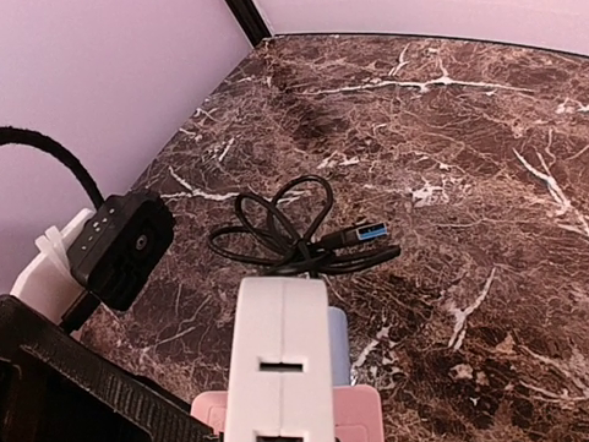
Prompt: How far is the spot at [566, 169] from me, looking through this camera in cm?
Response: approx. 30.8 centimetres

Prompt: between the spot at [454, 64] and the spot at [304, 427] which is further from camera
Response: the spot at [454, 64]

Prompt: the camera and the spot at [545, 294] more than 61 centimetres apart?
Response: no

